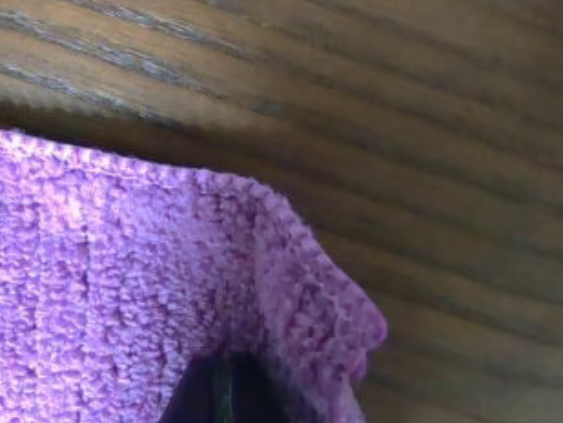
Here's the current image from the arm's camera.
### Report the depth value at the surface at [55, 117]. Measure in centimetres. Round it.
9 centimetres

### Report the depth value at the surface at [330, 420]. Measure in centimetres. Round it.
9 centimetres

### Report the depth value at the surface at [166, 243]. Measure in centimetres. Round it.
9 centimetres

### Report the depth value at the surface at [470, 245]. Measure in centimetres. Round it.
10 centimetres

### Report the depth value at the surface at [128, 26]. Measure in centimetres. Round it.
9 centimetres

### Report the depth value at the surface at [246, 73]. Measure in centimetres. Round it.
9 centimetres

